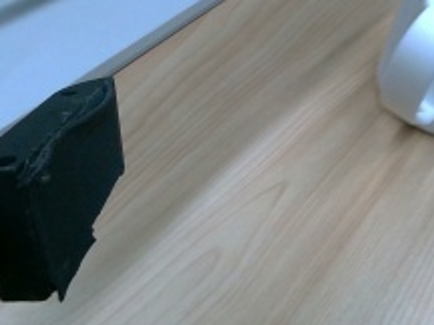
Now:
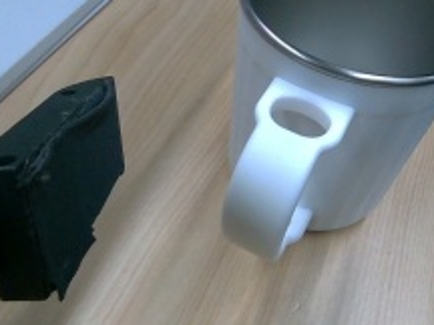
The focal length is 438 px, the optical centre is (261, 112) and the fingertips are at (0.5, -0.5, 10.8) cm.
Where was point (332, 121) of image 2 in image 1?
out of view
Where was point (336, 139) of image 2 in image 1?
out of view
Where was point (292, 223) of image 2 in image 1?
[425, 103]
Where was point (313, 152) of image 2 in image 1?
out of view
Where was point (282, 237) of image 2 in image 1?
[417, 107]
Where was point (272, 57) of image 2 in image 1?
out of view
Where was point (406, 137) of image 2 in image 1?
out of view
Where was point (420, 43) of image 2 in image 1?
out of view
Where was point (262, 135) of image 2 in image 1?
[427, 15]
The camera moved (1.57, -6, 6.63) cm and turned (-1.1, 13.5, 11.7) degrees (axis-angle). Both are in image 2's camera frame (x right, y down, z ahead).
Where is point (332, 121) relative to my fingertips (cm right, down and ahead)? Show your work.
Same point in image 1: out of view, so can't triangulate
Estimated depth: about 12.9 cm
Right of the camera = (x - centre x) * depth / focal length = (332 - 261) * 12.9 / 438 = 2.1 cm
Down from the camera = (y - centre y) * depth / focal length = (121 - 112) * 12.9 / 438 = 0.3 cm
Offset = (right, down, depth) - fingertips = (2.1, 0.3, 12.9) - (0.5, -0.5, 10.8) = (1.6, 0.8, 2.1) cm
Between the fingers? no
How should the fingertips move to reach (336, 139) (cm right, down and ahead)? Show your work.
Same point in image 1: out of view, so can't triangulate
Estimated depth: about 12.5 cm
Right of the camera = (x - centre x) * depth / focal length = (336 - 261) * 12.5 / 438 = 2.1 cm
Down from the camera = (y - centre y) * depth / focal length = (139 - 112) * 12.5 / 438 = 0.8 cm
Offset = (right, down, depth) - fingertips = (2.1, 0.8, 12.5) - (0.5, -0.5, 10.8) = (1.6, 1.3, 1.7) cm
Between the fingers? maybe
